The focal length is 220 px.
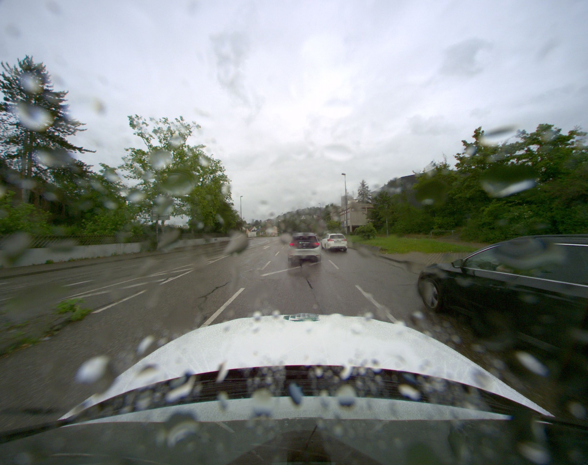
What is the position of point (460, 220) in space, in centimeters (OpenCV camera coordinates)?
(1950, -132, 2639)

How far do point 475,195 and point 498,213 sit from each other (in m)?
3.09

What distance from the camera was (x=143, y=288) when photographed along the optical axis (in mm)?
6221

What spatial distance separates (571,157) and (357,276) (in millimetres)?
20903

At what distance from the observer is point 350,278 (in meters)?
7.44

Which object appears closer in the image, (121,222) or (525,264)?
(525,264)

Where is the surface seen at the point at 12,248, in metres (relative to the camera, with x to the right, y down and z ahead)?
(-15.08, 0.93, 11.61)

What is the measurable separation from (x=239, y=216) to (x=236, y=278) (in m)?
46.0

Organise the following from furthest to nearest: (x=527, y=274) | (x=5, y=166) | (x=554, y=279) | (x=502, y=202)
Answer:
(x=5, y=166) → (x=502, y=202) → (x=527, y=274) → (x=554, y=279)

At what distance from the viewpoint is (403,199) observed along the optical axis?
33682 millimetres

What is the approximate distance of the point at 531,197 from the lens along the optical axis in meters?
17.0

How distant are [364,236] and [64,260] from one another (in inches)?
904

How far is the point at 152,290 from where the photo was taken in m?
5.97

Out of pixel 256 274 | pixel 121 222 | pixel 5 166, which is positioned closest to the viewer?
pixel 256 274

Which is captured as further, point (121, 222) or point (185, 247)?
point (185, 247)

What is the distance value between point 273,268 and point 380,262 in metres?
5.29

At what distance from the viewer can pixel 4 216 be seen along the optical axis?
40.1ft

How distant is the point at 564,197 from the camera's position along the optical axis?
1313cm

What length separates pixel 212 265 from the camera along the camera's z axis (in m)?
10.6

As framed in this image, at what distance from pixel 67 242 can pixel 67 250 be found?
20.8 inches

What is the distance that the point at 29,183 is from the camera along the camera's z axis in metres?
20.8

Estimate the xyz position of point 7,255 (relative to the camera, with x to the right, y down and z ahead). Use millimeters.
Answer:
(-14713, 1188, 11132)

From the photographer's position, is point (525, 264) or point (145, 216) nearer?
point (525, 264)
